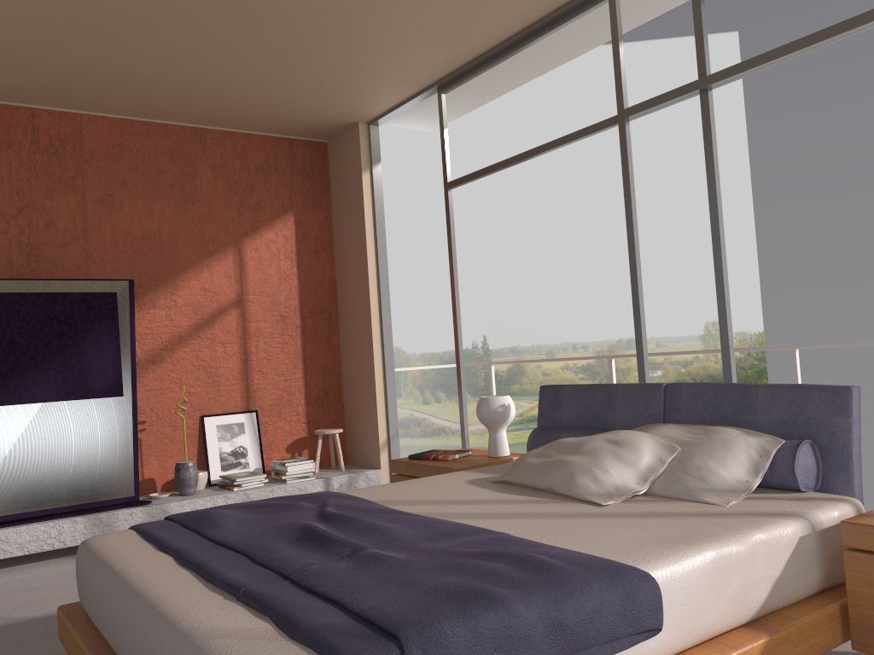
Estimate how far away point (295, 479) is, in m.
5.96
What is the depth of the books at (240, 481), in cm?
575.9
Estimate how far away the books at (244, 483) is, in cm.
576.8
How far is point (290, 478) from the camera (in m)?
5.96
